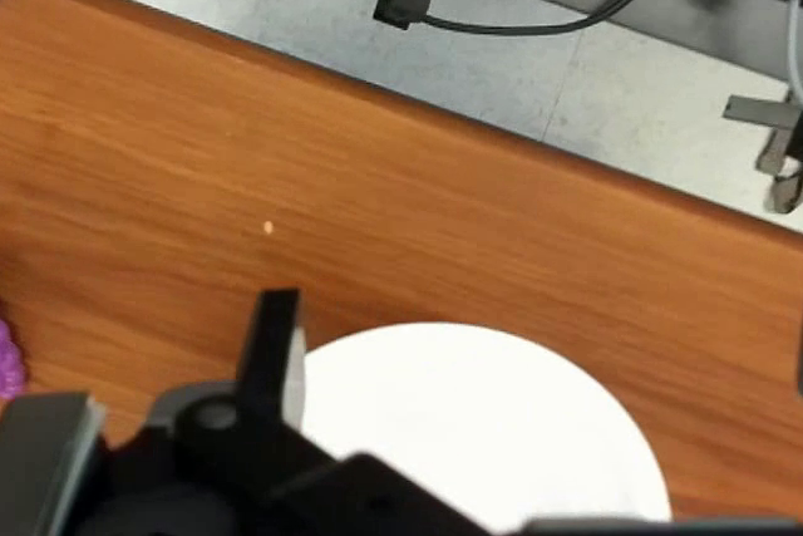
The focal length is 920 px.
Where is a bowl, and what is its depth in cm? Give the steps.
Location: (472, 411)
Edge pixels: (322, 345), (671, 512)
Apparent size = sqrt((671 - 322)^2 + (512 - 345)^2) = 387 px
Real size: about 16.5 cm
Depth = focal length * real size / apparent size = 920 * 16.5 / 387 = 39.2 cm
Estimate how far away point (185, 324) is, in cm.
43.9
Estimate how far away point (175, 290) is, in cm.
43.6
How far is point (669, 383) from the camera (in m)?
0.45
